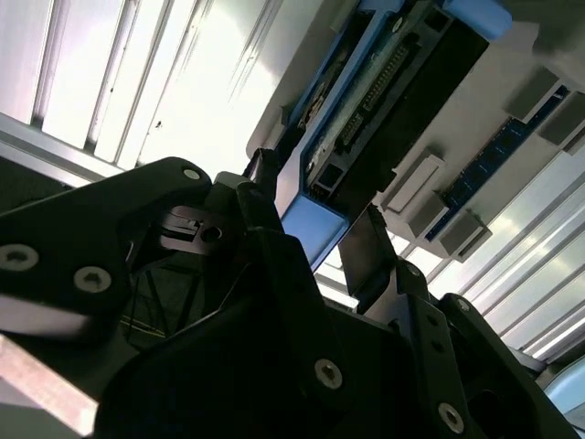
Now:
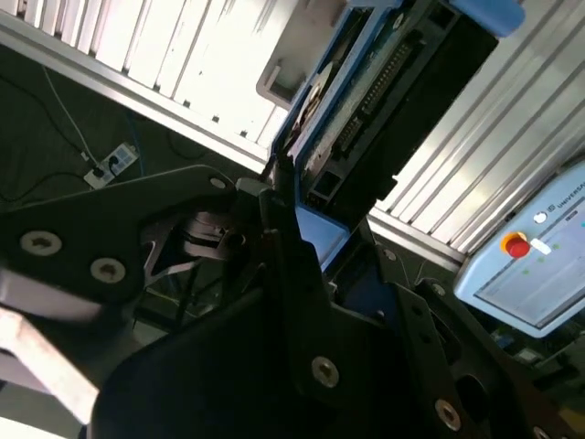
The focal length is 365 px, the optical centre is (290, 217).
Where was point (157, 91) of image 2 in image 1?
[92, 152]
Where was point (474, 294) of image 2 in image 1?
hidden
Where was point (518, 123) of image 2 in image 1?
out of view
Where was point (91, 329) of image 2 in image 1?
on the gripper
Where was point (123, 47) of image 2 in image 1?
[29, 86]
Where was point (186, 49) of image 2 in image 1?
[131, 90]
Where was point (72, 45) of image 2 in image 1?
out of view
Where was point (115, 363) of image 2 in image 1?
on the gripper
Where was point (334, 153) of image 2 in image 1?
moved
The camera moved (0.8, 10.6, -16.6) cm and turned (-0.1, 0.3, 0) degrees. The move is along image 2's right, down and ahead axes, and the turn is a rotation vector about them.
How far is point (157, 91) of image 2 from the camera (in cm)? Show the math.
Same point in image 1: (92, 152)
Lens distortion: small
With the camera's turn undone = (92, 152) rotated by (0.1, -0.3, 0) degrees = (89, 151)
Parallax in x = 89 - 157 = -68 px
Pixels from centre = 89 - 290 = -201 px
Depth = (focal length * move right - pixels from centre * move ahead) / parallax = (365 * 0.8 - (-201) * (-16.6)) / (-68) = (292 - 3336.6) / (-68) = -3044.6 / (-68) = 44.8 cm
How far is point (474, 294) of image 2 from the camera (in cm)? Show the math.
Same point in image 1: hidden, so can't triangulate
Depth by eye ≈ 57.8 cm
